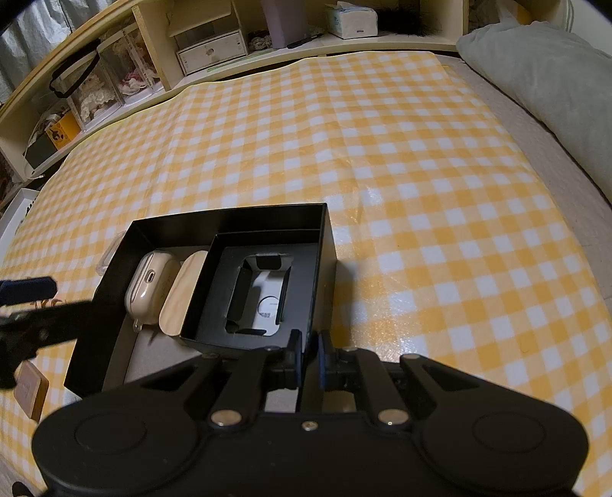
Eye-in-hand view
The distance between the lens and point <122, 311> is 22 cm.
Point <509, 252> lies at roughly 22 cm from the camera.
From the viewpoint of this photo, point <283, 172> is 32 cm away.
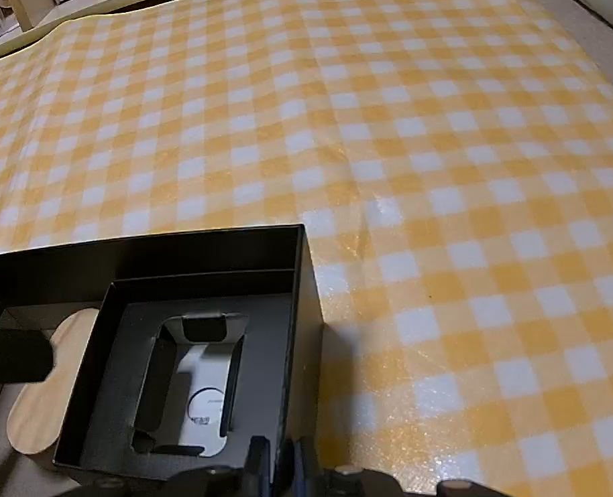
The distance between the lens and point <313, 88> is 38 cm.
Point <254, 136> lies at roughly 35 cm from the camera.
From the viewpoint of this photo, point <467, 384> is 21 cm away.
